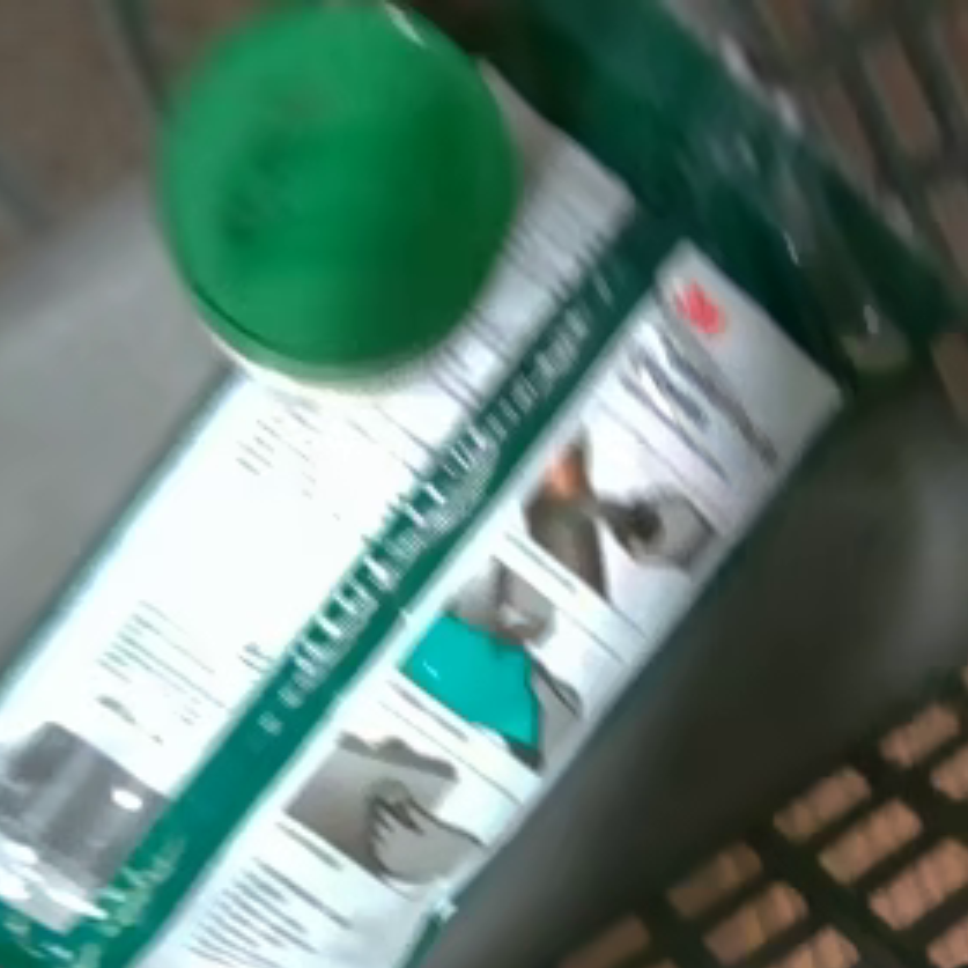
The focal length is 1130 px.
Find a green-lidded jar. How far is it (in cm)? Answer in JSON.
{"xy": [338, 175], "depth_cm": 20.3}
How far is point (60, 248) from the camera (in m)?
0.265
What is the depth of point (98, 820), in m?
0.292
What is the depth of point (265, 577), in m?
0.288
